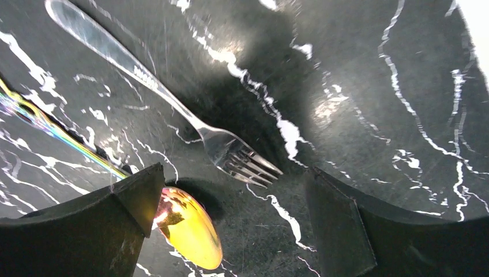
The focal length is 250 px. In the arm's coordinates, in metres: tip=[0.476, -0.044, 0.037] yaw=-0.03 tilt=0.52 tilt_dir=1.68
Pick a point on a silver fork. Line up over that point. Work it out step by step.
Silver fork: at (231, 154)
Going straight down, the gripper lands at: (234, 159)
Offset right in the image ≈ -0.002 m
Offset up in the image ≈ 0.003 m
Image right, in the arm's axes = (cos(yaw), sin(yaw)) = (cos(-0.03), sin(-0.03)) = (1.000, -0.030)
Image up, in the arm's axes = (-sin(yaw), cos(yaw)) = (0.030, 1.000)
Move = offset right * image right + offset up * image up = -0.002 * (1.000, -0.030) + 0.003 * (0.030, 1.000) = (-0.002, 0.003) m
Goal = tip + move = (0.476, -0.044) + (-0.002, 0.003) = (0.474, -0.041) m
Length of the move = sqrt((-0.002)^2 + 0.003^2) = 0.004 m
Lined up before moving (within 0.02 m)? 0.004 < 0.02, so yes
